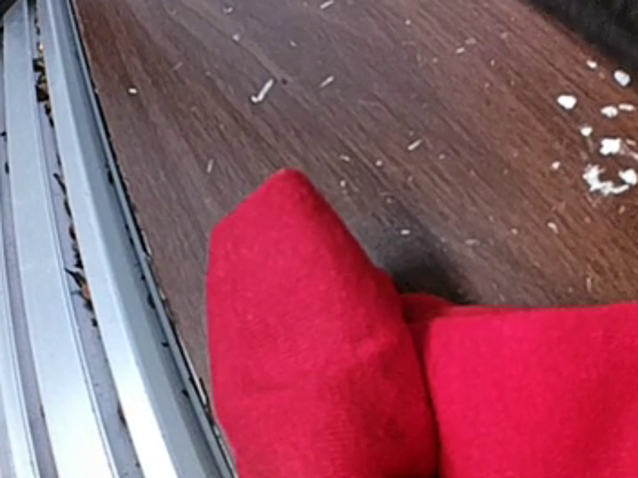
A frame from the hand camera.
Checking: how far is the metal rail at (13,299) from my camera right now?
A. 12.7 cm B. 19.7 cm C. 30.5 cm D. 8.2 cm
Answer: B
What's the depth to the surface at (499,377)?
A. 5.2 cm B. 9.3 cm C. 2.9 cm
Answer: B
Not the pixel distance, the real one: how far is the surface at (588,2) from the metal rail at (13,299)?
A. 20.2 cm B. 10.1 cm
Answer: A
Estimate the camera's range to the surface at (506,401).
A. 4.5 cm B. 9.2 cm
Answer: B
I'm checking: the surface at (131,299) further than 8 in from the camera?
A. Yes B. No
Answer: B
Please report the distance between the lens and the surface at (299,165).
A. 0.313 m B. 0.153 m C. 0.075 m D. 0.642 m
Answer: B
